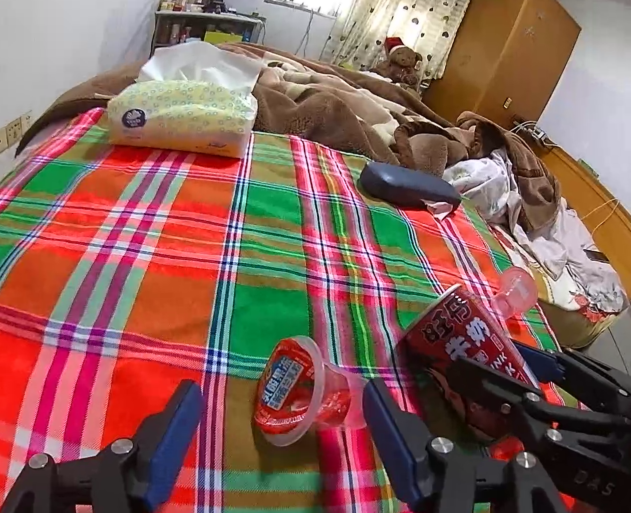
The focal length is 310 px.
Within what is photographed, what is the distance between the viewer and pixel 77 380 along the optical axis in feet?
0.309

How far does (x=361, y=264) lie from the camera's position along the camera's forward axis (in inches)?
8.58

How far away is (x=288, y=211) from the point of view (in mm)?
233

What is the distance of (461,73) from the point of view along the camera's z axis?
1864 mm

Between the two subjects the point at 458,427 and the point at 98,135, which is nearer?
the point at 458,427

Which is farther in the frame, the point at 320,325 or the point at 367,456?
the point at 320,325

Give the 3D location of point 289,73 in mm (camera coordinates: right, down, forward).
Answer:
(-62, -544, 793)

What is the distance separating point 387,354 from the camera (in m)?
0.169

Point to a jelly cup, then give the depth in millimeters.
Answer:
(293,394), 107 millimeters

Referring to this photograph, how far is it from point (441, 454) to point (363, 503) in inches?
2.54

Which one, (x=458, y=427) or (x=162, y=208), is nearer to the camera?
(x=458, y=427)

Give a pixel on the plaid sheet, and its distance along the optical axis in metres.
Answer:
[87,273], 0.134 metres

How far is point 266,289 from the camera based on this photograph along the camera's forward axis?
17.1 centimetres

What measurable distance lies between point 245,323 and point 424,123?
744 millimetres

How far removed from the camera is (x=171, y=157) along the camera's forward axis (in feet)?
0.808

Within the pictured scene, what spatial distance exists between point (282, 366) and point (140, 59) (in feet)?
7.392

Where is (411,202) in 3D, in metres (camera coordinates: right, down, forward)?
(0.104, -0.060, 0.319)

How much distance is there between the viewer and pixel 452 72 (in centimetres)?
197.8
